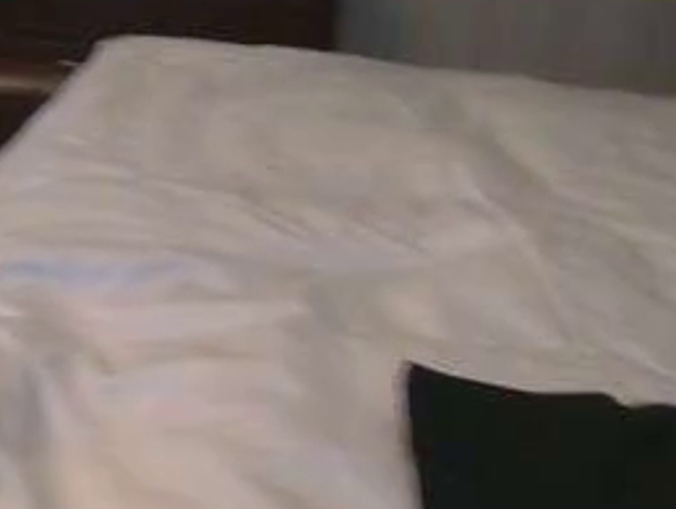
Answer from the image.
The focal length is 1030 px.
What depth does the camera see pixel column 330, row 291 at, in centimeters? Roughly 59.8cm.
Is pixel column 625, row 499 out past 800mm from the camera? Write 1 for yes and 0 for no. 0
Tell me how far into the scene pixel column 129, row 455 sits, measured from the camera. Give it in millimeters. 406mm.
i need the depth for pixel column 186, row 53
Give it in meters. It's 1.592m away.
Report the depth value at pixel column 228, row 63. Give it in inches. Maybe 58.2in.
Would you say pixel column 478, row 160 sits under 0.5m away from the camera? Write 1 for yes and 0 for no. 0
